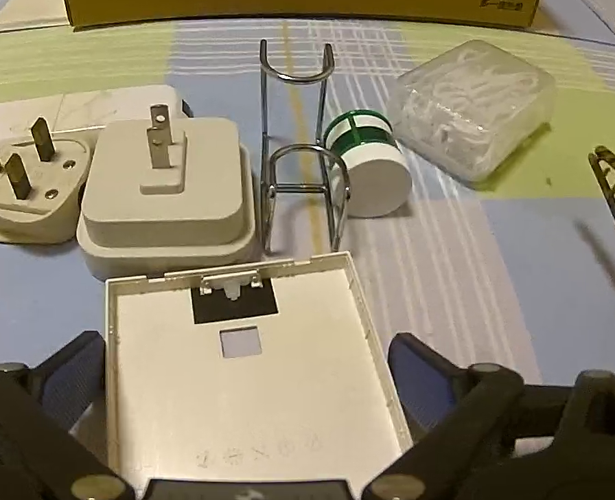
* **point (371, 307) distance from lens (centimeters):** 17.6
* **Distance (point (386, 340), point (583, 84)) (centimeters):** 25.2
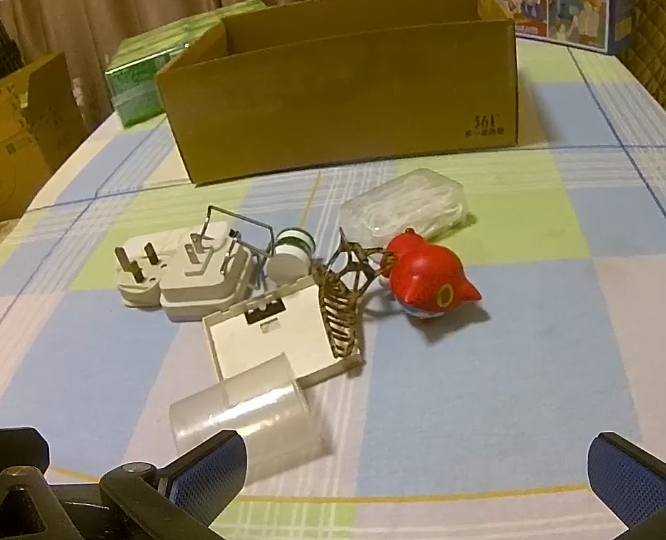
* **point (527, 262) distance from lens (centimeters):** 35.2
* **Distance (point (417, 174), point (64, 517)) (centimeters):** 38.4
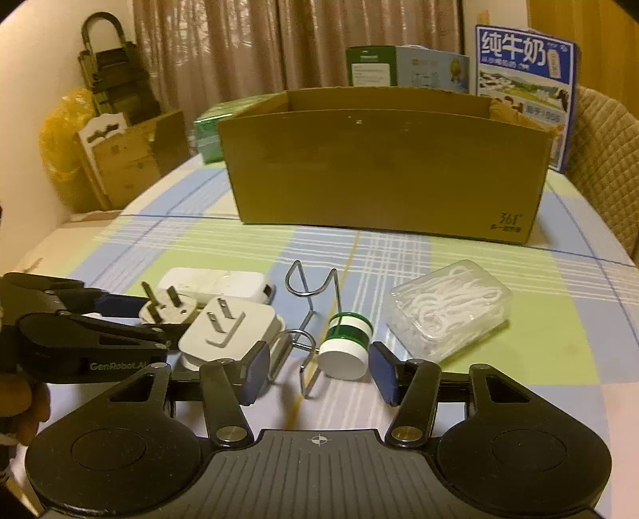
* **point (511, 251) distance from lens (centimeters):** 26.8
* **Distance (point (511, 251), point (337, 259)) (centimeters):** 18.7
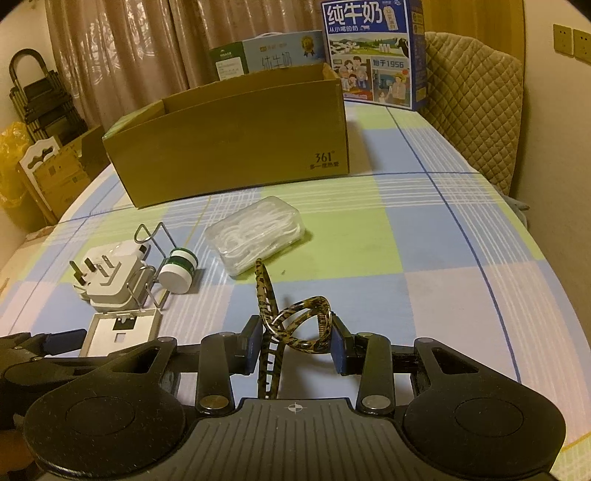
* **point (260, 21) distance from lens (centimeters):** 106.4
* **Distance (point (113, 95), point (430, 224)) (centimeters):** 197.1
